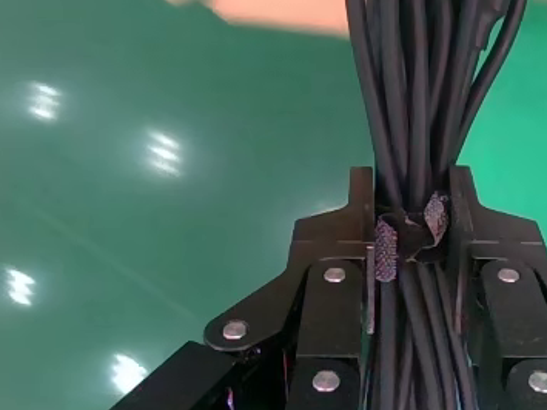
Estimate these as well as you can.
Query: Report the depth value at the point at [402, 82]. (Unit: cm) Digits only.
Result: 14.9
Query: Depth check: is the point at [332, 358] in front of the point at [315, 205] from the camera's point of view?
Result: yep
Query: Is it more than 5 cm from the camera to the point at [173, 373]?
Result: yep
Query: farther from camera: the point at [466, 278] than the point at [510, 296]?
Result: yep
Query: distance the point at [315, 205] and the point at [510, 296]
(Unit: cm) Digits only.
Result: 36.0
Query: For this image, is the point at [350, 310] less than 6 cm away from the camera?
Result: nope
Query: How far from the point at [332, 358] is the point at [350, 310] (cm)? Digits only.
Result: 1.3
